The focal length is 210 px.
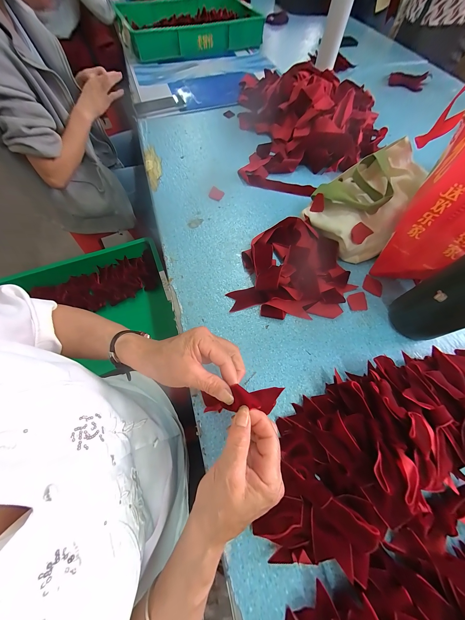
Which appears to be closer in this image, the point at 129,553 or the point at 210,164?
the point at 129,553

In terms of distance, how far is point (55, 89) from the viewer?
529mm

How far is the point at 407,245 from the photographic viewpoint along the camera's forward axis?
330 mm

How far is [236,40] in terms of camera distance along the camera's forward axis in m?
0.819

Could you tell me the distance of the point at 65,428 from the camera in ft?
0.591

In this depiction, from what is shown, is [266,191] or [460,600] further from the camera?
[266,191]

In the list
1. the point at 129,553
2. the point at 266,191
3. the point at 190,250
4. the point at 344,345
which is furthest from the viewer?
the point at 266,191

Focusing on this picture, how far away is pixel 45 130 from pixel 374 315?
842mm

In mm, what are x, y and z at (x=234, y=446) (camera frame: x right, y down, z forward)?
(1, 125, 189)

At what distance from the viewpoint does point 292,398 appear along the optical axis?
0.308 m

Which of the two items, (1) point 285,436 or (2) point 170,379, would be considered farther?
(1) point 285,436

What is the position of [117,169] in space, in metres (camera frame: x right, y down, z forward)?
(-0.431, -0.523, 0.773)

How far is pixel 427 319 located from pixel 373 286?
0.100 meters

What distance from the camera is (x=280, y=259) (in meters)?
0.408

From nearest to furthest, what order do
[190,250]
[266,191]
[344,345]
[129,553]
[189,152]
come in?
[129,553] → [344,345] → [190,250] → [266,191] → [189,152]

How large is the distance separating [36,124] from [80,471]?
0.724 metres

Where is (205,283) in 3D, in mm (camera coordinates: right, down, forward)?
(-50, -50, 391)

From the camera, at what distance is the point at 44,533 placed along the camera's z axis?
0.134 meters

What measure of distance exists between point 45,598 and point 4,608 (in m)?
0.022

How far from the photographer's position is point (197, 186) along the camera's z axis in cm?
52.1

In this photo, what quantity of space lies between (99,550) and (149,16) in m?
1.579

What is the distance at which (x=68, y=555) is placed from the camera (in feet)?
0.464

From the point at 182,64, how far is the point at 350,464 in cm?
129.5
